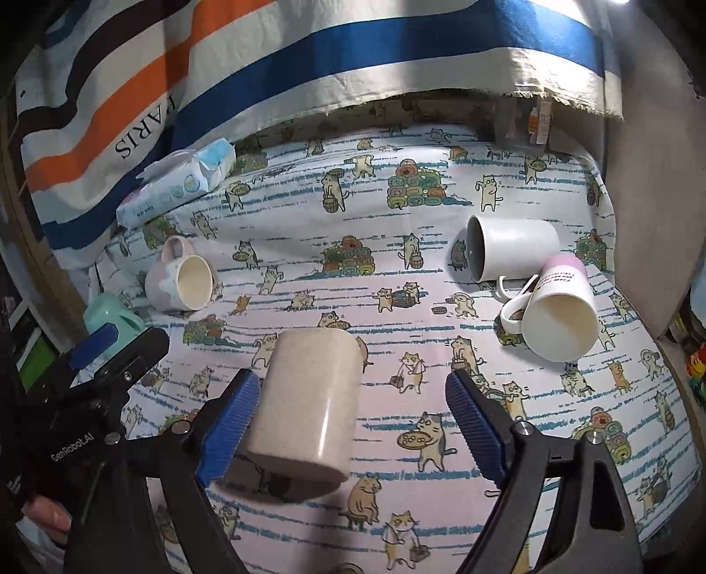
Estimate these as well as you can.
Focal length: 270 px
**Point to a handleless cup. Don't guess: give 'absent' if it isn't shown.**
x=309, y=406

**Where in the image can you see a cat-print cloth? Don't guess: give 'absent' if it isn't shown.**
x=397, y=186

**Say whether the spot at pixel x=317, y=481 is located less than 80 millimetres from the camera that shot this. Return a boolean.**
false

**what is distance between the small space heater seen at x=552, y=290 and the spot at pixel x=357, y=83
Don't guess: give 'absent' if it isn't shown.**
absent

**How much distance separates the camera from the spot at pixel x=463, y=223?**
330 millimetres

